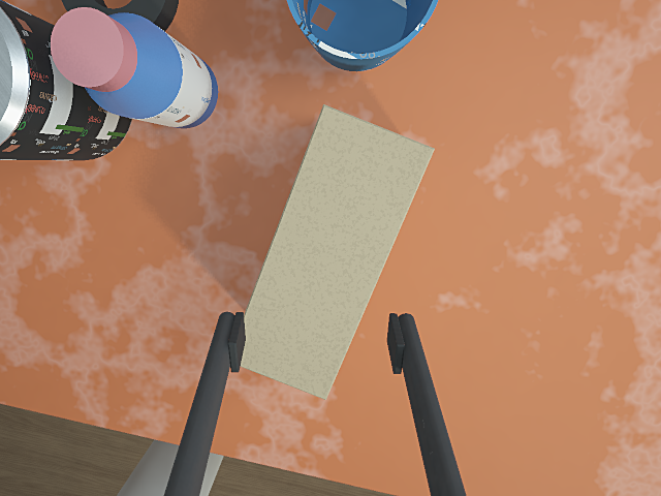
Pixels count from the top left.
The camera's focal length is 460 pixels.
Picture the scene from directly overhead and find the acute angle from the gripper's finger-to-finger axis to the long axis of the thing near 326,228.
about 69°

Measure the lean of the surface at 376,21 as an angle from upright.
about 90°

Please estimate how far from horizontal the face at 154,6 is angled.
about 0°

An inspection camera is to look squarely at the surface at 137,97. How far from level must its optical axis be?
about 24°

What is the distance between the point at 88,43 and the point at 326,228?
about 0.13 meters

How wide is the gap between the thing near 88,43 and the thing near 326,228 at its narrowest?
about 0.07 meters

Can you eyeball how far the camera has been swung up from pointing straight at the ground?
about 10°

